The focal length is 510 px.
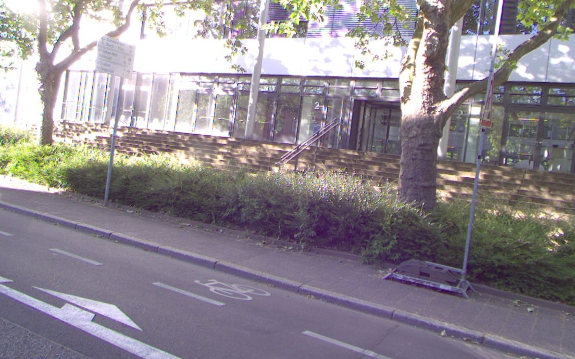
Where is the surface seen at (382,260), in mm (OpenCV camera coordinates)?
(1511, 1236, 8352)

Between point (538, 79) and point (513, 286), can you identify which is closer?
point (513, 286)

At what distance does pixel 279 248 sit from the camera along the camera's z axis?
903cm

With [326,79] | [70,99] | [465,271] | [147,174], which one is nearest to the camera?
[465,271]

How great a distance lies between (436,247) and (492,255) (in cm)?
79

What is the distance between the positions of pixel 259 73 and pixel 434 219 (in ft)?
42.9

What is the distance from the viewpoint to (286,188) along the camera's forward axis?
10057mm

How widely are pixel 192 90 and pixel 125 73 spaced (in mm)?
16170

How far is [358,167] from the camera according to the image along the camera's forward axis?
55.3ft

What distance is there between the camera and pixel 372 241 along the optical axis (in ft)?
28.0

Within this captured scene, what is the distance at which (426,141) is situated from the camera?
8661mm

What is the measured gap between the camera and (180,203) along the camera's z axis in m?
10.5

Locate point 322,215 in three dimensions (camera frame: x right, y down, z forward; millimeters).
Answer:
(594, 588, 8893)

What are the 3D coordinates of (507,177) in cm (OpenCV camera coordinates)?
(625, -5, 1506)

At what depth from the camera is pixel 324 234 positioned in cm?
935

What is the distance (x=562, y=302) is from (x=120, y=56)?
919 centimetres

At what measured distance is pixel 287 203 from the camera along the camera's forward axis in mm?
9584

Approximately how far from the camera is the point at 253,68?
20.3 m

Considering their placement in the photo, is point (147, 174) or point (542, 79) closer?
point (147, 174)

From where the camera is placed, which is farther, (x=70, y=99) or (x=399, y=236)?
(x=70, y=99)

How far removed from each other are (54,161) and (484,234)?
1038 cm

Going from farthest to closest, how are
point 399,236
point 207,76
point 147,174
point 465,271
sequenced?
point 207,76, point 147,174, point 399,236, point 465,271

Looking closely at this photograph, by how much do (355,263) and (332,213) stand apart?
0.93 m
